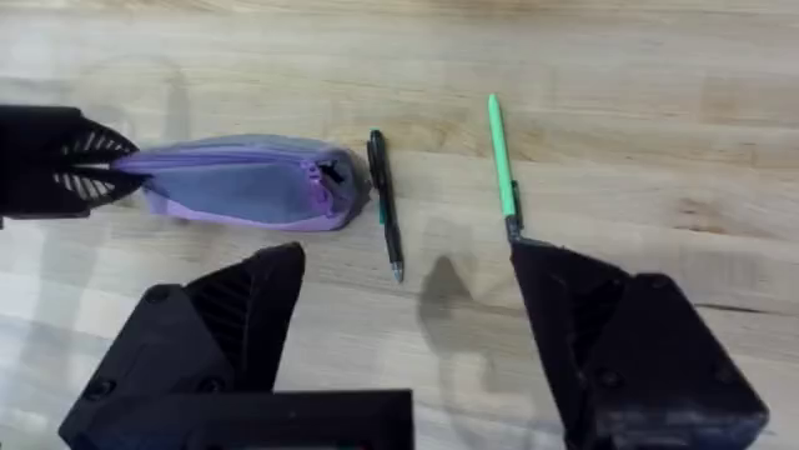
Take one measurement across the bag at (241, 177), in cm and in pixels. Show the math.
Real size ~ 21.8 cm
Endpoints: (113, 163), (366, 192)
Apparent size = sqrt((366 - 113)**2 + (192 - 163)**2) = 255 px
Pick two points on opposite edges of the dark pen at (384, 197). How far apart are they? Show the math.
Real size ~ 14.4 cm
Endpoints: (372, 130), (400, 281)
Apparent size = sqrt((400 - 372)**2 + (281 - 130)**2) = 154 px
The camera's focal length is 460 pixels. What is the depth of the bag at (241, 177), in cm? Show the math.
Depth = focal length * real size / apparent size = 460 * 21.8 / 255 = 39.3 cm
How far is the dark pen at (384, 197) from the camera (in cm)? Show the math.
Depth = focal length * real size / apparent size = 460 * 14.4 / 154 = 43.0 cm
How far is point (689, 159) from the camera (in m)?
0.379
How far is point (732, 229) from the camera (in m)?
0.365
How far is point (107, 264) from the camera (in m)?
0.490
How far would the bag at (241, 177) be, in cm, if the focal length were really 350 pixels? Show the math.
Depth = focal length * real size / apparent size = 350 * 21.8 / 255 = 29.9 cm
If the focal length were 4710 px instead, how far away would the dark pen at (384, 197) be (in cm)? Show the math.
Depth = focal length * real size / apparent size = 4710 * 14.4 / 154 = 440.4 cm
